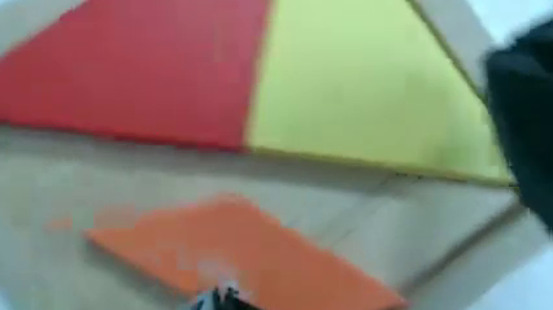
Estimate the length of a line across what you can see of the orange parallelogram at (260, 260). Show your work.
Actual size ≈ 6.7 cm
Edge pixels: (129, 223), (403, 301)
Apparent size = sqrt((403 - 129)^2 + (301 - 223)^2) = 285 px
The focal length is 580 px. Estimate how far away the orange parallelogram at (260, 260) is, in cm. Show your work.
Depth = focal length * actual size / apparent size = 580 * 6.7 / 285 = 13.6 cm
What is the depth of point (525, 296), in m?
0.143
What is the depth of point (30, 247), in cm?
13.4
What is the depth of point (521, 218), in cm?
13.9
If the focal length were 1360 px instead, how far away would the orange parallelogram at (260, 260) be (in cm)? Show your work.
Depth = focal length * actual size / apparent size = 1360 * 6.7 / 285 = 32.0 cm
